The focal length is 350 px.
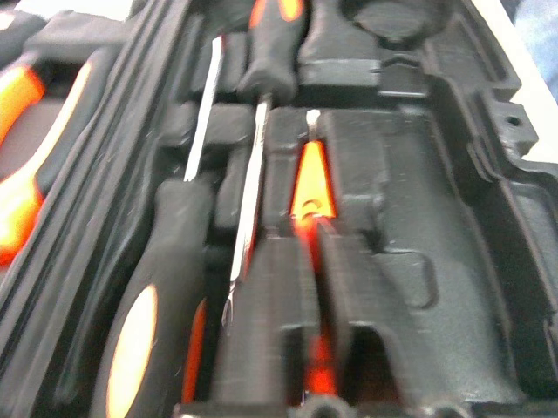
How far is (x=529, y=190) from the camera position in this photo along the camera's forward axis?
108 mm

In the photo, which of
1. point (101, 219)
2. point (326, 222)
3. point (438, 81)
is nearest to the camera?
point (101, 219)

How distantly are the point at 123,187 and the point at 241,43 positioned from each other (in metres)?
0.089

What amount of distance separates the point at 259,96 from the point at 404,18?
0.297ft

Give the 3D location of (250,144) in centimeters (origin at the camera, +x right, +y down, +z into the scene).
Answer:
(-0.9, -2.2, 11.8)

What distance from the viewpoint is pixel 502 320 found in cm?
10.1

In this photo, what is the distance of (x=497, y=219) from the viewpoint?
11.4 centimetres

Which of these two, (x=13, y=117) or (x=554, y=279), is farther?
(x=13, y=117)

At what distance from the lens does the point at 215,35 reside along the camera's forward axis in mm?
155

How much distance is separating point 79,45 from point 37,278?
10.9 centimetres

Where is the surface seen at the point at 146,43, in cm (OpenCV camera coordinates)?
(-5.2, -6.6, 13.6)

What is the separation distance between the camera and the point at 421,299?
103 millimetres

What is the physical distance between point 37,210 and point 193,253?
52 millimetres

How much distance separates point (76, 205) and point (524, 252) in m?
0.132

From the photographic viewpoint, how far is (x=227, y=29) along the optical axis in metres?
0.160

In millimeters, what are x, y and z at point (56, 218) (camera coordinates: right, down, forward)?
(-60, 2, 93)

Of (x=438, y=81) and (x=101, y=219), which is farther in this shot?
(x=438, y=81)

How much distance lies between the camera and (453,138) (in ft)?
0.437

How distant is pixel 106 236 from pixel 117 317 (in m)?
0.023

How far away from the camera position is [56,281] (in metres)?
0.084

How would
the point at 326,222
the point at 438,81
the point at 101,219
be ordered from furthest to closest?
the point at 438,81
the point at 326,222
the point at 101,219

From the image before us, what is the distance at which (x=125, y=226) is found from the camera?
9.6cm

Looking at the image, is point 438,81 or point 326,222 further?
point 438,81
